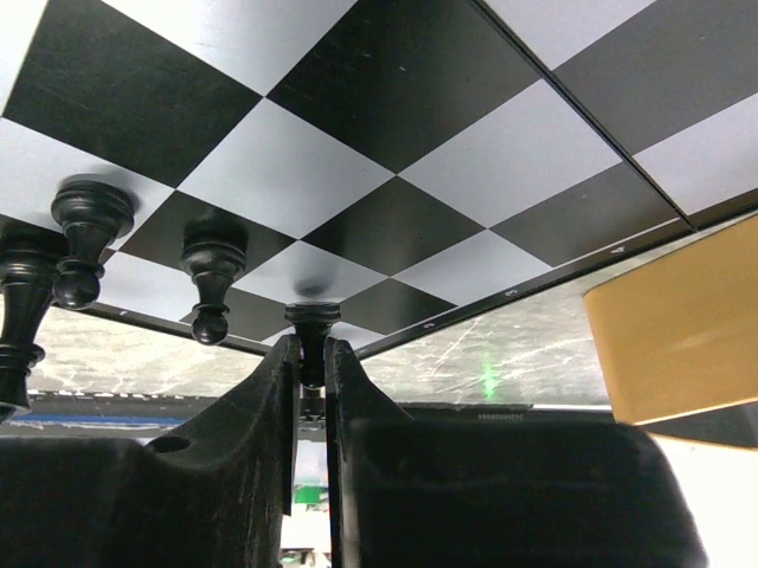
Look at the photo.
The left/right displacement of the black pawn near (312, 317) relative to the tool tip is 0.2 cm to the left.
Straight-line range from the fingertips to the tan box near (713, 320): 11.8 cm.
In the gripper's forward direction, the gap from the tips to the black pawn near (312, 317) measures 1.3 cm.
